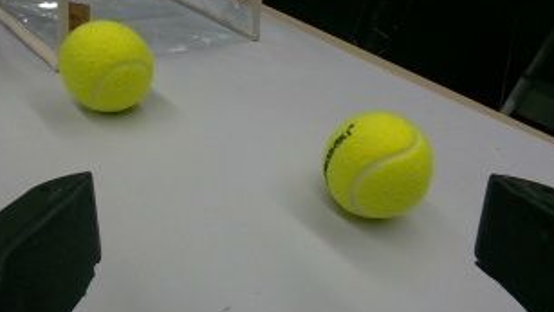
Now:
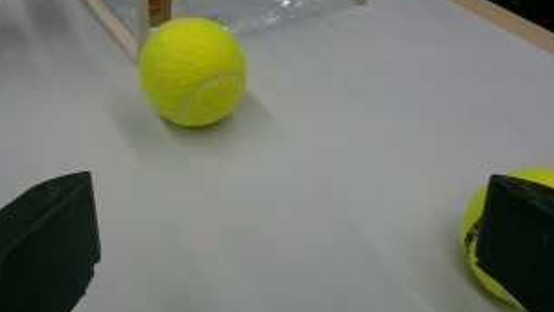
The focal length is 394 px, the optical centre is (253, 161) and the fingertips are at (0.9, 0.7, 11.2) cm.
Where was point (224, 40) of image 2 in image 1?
[133, 37]
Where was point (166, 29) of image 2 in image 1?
[83, 27]
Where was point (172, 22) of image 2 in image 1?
[88, 24]
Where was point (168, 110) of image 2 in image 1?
[85, 92]
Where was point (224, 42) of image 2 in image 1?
[133, 38]
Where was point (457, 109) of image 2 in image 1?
[327, 108]
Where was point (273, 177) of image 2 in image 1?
[177, 148]
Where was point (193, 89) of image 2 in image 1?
[107, 71]
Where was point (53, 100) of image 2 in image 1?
out of view
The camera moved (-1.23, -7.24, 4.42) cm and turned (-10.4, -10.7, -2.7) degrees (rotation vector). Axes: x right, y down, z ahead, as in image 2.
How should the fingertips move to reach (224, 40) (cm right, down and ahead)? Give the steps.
Match in image 1: (133, 37)
Lens distortion: small
Corrected for the turn = (133, 37) rotated by (10.4, 10.7, 2.7) degrees = (212, -45)
Parallax in y = -45 - 40 = -85 px
Pixels from centre = -45 - 161 = -206 px
Depth = (focal length * move down - pixels from centre * move ahead) / parallax = (394 * (-7.24) - (-206) * 4.42) / (-85) = (-2852.56 - (-910.52)) / (-85) = -1942.04 / (-85) = 22.8 cm
Right of the camera = (x - centre x) * depth / focal length = (224 - 253) * 22.8 / 394 = -1.7 cm
Down from the camera = (y - centre y) * depth / focal length = (40 - 161) * 22.8 / 394 = -7.0 cm
From the fingertips = (right, down, depth) - fingertips = (-1.7, -7.0, 22.8) - (0.9, 0.7, 11.2) = (-2.6, -7.7, 11.6) cm
Is that point where the fingertips would close? no
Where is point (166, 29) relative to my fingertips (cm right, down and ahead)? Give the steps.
Match in image 1: (83, 27)
Lens distortion: small
Corrected for the turn = (83, 27) rotated by (10.4, 10.7, 2.7) degrees = (163, -54)
Parallax in y = -54 - 29 = -83 px
Pixels from centre = -54 - 161 = -215 px
Depth = (focal length * move down - pixels from centre * move ahead) / parallax = (394 * (-7.24) - (-215) * 4.42) / (-83) = (-2852.56 - (-950.3)) / (-83) = -1902.26 / (-83) = 22.9 cm
Right of the camera = (x - centre x) * depth / focal length = (166 - 253) * 22.9 / 394 = -5.1 cm
Down from the camera = (y - centre y) * depth / focal length = (29 - 161) * 22.9 / 394 = -7.7 cm
From the fingertips = (right, down, depth) - fingertips = (-5.1, -7.7, 22.9) - (0.9, 0.7, 11.2) = (-6.0, -8.4, 11.7) cm
Is that point where the fingertips would close? no
